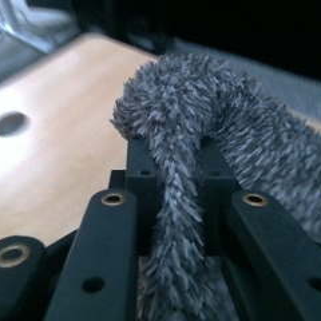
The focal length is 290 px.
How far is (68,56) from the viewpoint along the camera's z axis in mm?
500

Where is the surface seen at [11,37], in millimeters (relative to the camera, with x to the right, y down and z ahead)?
(-932, -766, 1771)

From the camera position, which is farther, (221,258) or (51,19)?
(51,19)

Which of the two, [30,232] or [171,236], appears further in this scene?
[30,232]

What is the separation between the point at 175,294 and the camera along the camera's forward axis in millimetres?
76

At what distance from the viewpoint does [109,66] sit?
48.2 cm

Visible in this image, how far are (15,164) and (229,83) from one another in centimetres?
30.3

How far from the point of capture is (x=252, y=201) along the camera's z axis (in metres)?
0.08

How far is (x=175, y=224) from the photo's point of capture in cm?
8.3

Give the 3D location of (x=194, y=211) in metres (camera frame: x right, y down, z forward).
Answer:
(0.010, 0.015, 0.085)

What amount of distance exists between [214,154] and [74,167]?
0.27 m

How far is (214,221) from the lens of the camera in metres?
0.09

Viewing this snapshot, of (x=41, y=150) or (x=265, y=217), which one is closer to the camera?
(x=265, y=217)

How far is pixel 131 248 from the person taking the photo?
2.37 inches

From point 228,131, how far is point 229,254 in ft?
0.21

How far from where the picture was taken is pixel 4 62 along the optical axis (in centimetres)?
160.3
